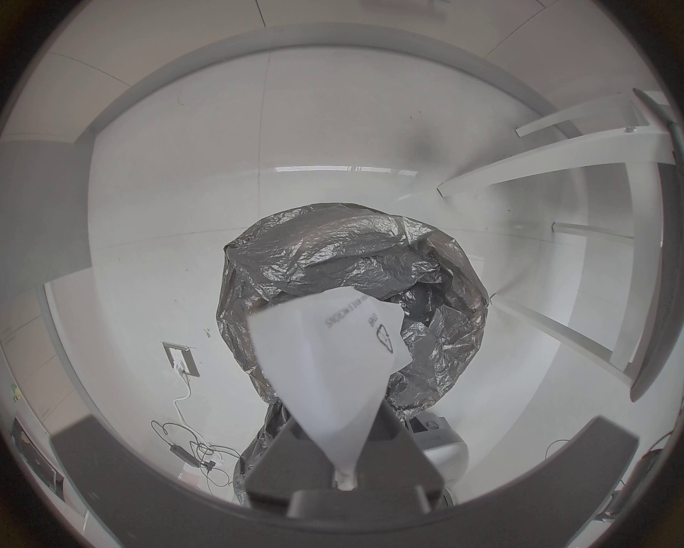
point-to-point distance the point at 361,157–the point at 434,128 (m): 0.19
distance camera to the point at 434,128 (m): 0.32
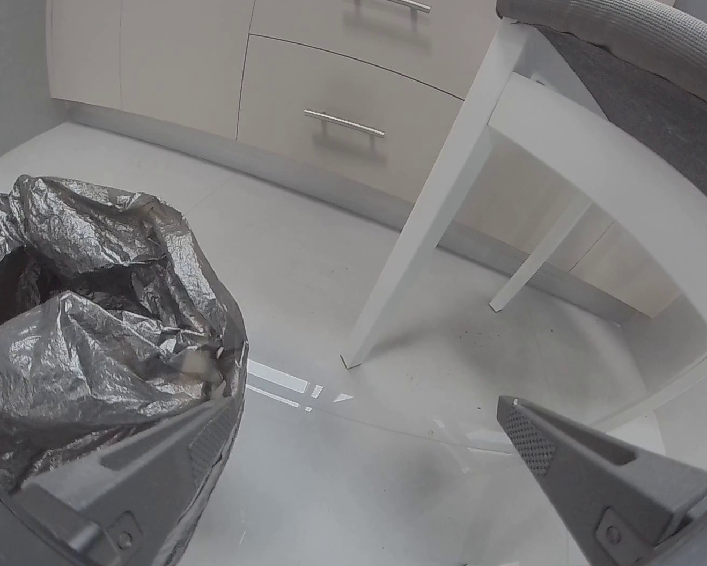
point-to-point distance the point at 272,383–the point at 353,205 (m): 0.45
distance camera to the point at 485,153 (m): 0.17
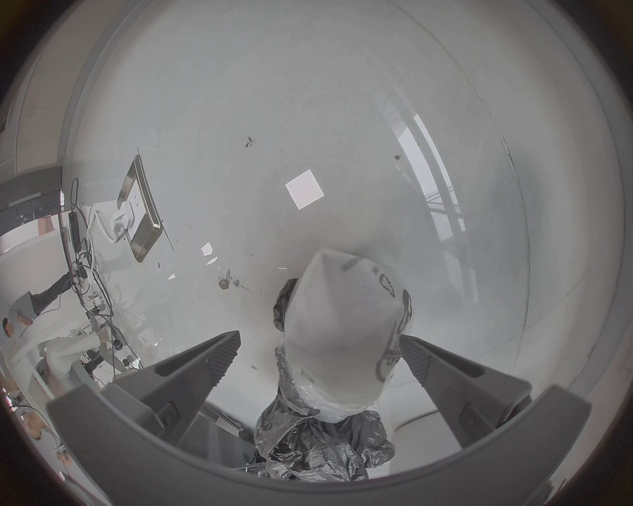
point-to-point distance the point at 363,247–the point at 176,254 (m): 0.20
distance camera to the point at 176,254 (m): 0.16
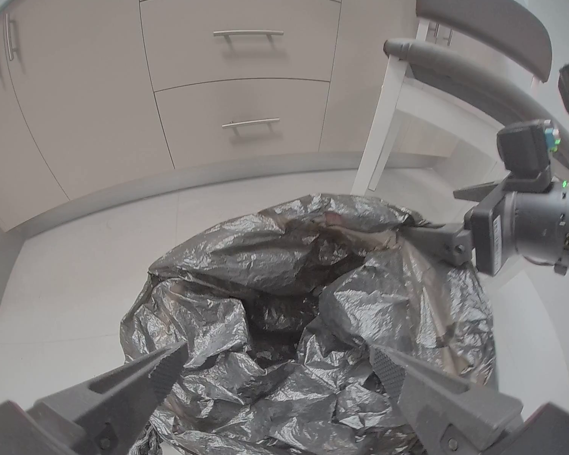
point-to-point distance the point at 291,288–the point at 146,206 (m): 0.61
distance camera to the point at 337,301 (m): 0.13
